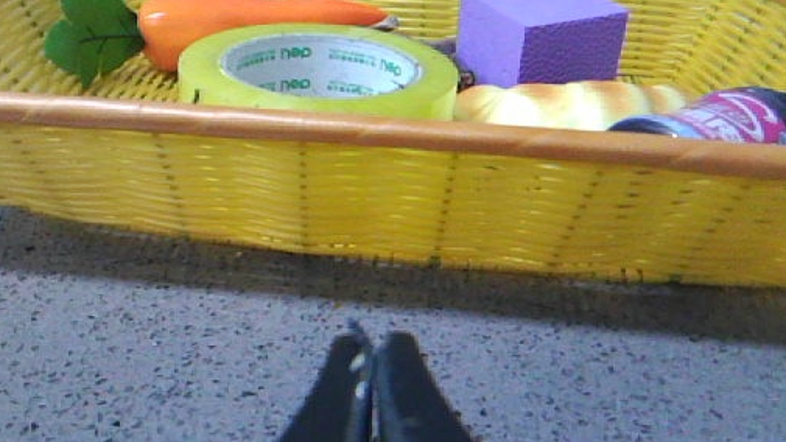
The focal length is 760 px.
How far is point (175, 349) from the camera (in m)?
0.24
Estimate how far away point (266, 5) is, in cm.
43.1
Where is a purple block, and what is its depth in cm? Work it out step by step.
Pixel: (540, 28)
Edges: (458, 37), (626, 24)
Apparent span = sqrt((626 - 458)^2 + (37 - 24)^2) = 169 px
Real span ≈ 8.4 cm
Distance = focal length * real span / apparent span = 760 * 8.4 / 169 = 37.8 cm
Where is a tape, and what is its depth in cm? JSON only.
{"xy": [294, 67], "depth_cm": 34.5}
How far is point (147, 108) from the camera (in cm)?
22.0
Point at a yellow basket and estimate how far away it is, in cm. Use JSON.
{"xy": [634, 207], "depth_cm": 23.4}
